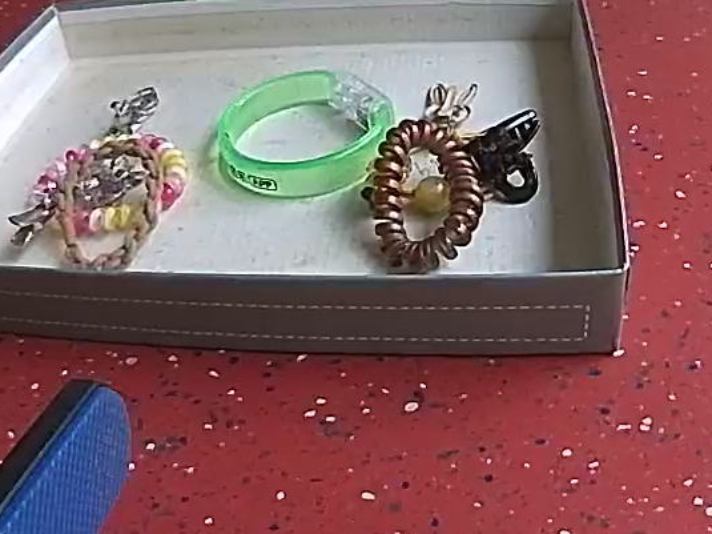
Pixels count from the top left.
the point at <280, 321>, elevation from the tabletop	0.016 m
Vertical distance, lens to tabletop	0.199 m
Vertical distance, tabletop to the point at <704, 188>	0.000 m
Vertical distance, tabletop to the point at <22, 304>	0.019 m
